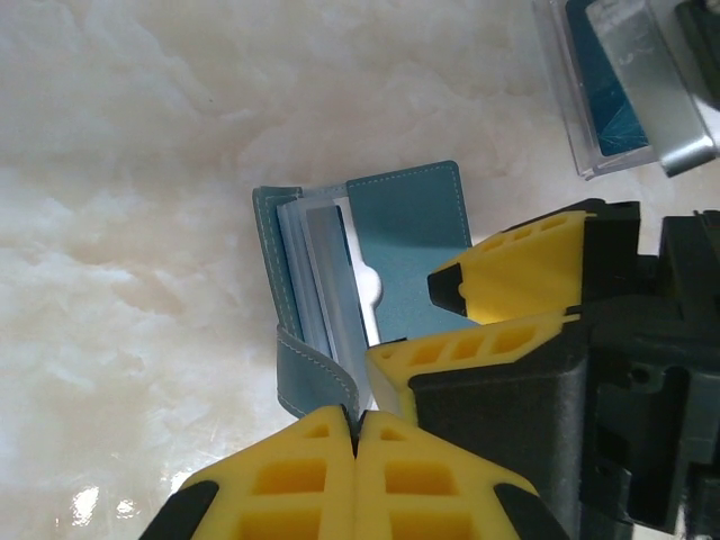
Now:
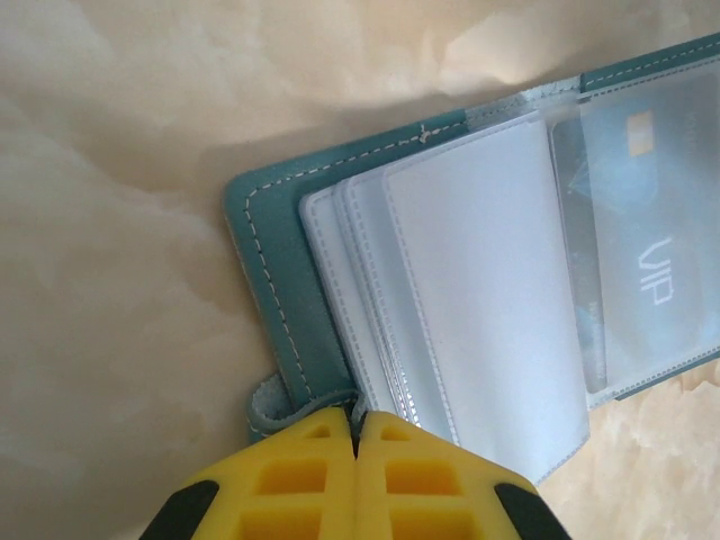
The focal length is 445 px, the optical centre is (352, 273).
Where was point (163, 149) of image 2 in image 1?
[100, 246]
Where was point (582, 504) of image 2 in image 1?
hidden
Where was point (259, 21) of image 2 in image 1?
[131, 180]
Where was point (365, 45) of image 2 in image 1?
[188, 172]
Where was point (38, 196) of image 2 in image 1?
[56, 275]
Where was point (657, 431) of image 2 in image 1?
hidden
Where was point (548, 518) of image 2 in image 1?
on the gripper
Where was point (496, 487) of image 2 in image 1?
on the gripper
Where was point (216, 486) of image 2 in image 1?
on the gripper
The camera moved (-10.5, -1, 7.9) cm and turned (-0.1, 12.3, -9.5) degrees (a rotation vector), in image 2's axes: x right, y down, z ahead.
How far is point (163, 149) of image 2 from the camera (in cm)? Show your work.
In image 1: (100, 246)
Lens distortion: small
Without the rotation = (100, 246) rotated by (0.1, -12.3, 9.5) degrees = (-36, 184)
Shift in x = -36 - 163 = -199 px
Pixels from centre = -36 - 352 = -388 px
Depth = (focal length × move right - pixels from centre × move ahead) / shift = (445 × (-10.5) - (-388) × 7.9) / (-199) = (-4672.5 - (-3065.2)) / (-199) = -1607.3 / (-199) = 8.1 cm
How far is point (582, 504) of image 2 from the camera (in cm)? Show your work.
In image 1: hidden, so can't triangulate
Depth by eye ≈ 16.0 cm
